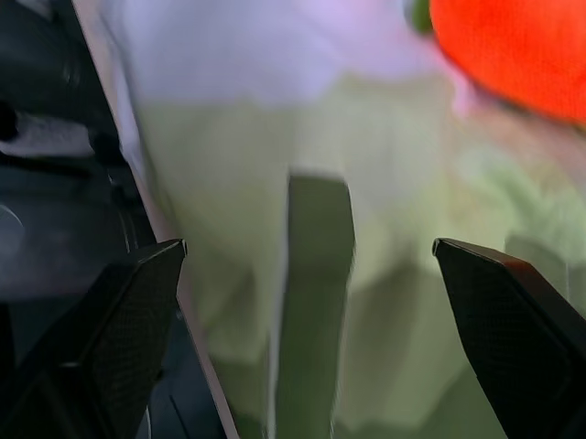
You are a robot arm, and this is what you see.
Distance of the spot at <168, 72> from the lens (centimeters)? A rough figure will do. Format: JSON
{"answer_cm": 12}
What's the depth to the spot at <526, 297> (centimeters)? A rough figure will do. Format: JSON
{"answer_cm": 7}
Depth check: which is nearer the camera, the spot at <509, 305> or the spot at <481, 198>? Format: JSON
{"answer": "spot at <509, 305>"}
Given the spot at <496, 107> and the spot at <236, 26>, return the one closer to the camera. Format: JSON
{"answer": "spot at <236, 26>"}
Any idea how far the spot at <236, 26> is from the spot at <509, 305> (centimeters)? A rough figure will do. Format: JSON
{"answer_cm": 12}
